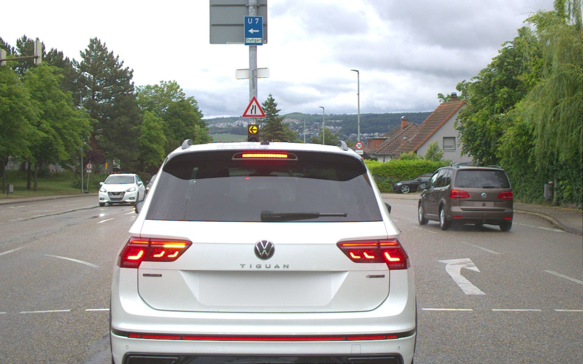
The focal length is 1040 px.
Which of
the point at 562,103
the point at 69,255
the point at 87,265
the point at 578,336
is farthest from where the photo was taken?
the point at 562,103

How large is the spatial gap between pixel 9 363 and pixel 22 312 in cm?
285

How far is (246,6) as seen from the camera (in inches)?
1411

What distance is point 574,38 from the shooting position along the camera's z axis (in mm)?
33800

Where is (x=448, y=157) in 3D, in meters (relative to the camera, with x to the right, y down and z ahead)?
(11.61, -1.53, 76.20)

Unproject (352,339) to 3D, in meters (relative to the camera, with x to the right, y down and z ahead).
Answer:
(0.34, 0.86, 5.56)

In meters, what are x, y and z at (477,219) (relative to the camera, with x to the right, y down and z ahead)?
(4.39, 0.96, 24.28)

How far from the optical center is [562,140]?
33584 mm

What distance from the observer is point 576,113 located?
3297 centimetres

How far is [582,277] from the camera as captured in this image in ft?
48.6

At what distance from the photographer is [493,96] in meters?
48.4

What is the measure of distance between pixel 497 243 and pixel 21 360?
1466 centimetres

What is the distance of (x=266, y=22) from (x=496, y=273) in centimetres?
2166

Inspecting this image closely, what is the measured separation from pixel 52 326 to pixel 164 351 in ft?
15.6

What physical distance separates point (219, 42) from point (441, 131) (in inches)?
1818

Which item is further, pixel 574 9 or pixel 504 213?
pixel 574 9

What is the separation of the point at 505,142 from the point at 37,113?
31.8 m

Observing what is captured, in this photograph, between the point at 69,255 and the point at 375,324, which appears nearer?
the point at 375,324

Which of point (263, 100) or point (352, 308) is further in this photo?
point (263, 100)

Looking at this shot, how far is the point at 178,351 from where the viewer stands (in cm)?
550

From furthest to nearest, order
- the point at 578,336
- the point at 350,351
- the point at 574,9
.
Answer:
the point at 574,9, the point at 578,336, the point at 350,351

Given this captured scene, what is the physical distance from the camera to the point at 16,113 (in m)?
65.2

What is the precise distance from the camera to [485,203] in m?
24.3
